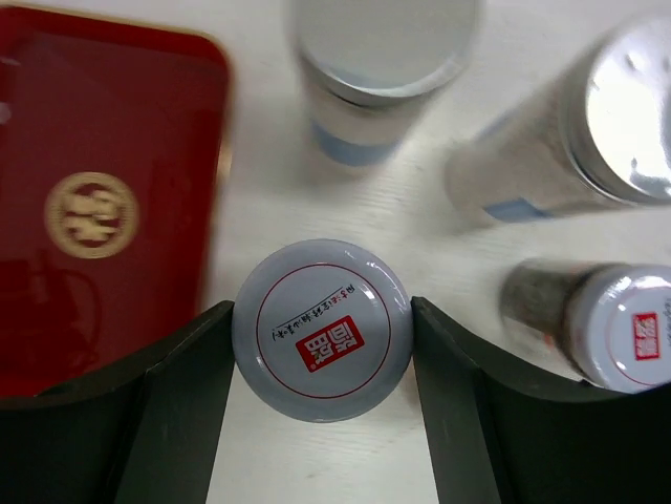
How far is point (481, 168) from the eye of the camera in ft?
0.673

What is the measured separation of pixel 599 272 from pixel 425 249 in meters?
0.103

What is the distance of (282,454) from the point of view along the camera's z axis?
0.270 m

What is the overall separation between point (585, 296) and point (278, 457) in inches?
8.19

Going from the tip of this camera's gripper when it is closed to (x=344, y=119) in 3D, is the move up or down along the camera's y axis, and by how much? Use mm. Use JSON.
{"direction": "up", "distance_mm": 68}

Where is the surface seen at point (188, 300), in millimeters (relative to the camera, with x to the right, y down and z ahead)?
(-96, 29, 266)

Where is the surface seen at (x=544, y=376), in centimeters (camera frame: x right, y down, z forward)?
(4.0, 2.3, 7.8)

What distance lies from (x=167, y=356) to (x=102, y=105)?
0.237 m

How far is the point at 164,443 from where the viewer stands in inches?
3.39

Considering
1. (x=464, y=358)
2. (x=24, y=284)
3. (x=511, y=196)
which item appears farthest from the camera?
(x=24, y=284)

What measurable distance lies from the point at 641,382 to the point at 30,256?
1.136 feet

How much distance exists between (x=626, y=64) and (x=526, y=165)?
0.046 metres

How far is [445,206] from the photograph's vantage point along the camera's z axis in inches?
10.56

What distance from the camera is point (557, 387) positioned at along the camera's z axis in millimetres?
69

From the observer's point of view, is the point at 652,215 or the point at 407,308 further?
the point at 652,215

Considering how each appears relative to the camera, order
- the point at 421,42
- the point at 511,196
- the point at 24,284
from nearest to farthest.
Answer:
1. the point at 421,42
2. the point at 511,196
3. the point at 24,284

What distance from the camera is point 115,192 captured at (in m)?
0.264

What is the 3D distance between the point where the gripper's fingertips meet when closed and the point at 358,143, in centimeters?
7.3

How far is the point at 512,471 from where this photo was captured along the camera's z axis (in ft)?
0.209

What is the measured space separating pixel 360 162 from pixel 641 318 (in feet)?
0.479

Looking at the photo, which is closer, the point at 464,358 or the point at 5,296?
the point at 464,358

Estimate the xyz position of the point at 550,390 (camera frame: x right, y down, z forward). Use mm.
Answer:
(35, 22, 67)

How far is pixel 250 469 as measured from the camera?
0.887 feet

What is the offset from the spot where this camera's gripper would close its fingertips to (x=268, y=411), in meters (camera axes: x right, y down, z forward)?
(-0.040, 0.083, 0.121)

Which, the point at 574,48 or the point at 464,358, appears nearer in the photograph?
the point at 464,358

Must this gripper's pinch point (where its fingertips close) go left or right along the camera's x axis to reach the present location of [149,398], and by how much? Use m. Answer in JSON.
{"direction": "left", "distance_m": 0.032}

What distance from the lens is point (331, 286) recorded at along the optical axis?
0.133 meters
